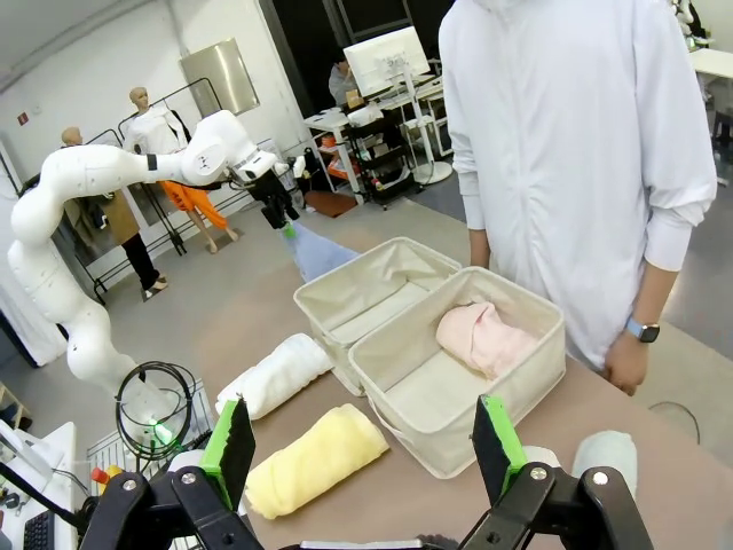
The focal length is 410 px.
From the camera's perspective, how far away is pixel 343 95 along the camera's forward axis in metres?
3.616

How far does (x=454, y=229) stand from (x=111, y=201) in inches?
113.30

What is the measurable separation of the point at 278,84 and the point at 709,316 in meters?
4.428

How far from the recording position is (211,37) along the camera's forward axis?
12.068 ft

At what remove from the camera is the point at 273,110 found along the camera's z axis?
14.026 feet

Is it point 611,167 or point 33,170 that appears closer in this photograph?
point 611,167

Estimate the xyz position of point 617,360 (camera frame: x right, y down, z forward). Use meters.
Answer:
(0.429, 0.129, 0.615)

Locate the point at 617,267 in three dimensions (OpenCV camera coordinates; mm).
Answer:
(387, -26, 562)

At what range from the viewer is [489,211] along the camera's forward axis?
72.8 centimetres

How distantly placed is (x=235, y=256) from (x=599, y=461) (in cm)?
343.2

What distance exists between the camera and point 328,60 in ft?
13.644

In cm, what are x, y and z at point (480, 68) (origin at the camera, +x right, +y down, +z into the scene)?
(17.8, -33.8, 57.5)

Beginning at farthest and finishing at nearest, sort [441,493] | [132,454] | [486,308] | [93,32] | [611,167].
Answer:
[93,32], [132,454], [486,308], [441,493], [611,167]

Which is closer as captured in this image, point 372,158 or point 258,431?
point 258,431

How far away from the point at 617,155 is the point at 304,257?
730 mm

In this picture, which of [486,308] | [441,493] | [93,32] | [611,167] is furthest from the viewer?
[93,32]

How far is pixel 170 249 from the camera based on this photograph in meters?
4.214

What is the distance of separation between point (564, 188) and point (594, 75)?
178 mm

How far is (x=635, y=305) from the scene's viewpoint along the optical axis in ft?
1.938

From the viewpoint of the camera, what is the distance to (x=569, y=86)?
1.519ft

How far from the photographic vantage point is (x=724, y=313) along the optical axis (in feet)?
4.815

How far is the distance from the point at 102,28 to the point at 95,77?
1.812 ft

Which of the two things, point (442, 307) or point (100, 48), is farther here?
point (100, 48)
